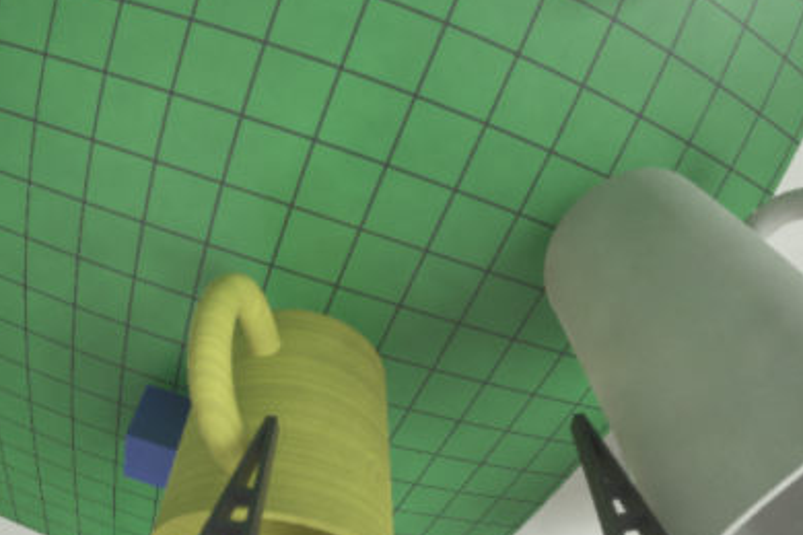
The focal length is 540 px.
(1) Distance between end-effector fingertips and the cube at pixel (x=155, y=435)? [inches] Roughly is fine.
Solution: 5 inches
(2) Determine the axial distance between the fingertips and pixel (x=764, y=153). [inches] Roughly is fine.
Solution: 3 inches
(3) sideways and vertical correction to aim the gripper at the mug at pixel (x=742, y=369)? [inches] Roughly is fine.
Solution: right by 2 inches and up by 1 inch
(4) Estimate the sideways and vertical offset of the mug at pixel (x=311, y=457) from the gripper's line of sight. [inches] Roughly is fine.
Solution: left by 1 inch and down by 1 inch
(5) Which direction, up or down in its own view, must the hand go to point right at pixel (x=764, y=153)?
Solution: up
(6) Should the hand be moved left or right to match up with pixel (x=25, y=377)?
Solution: left
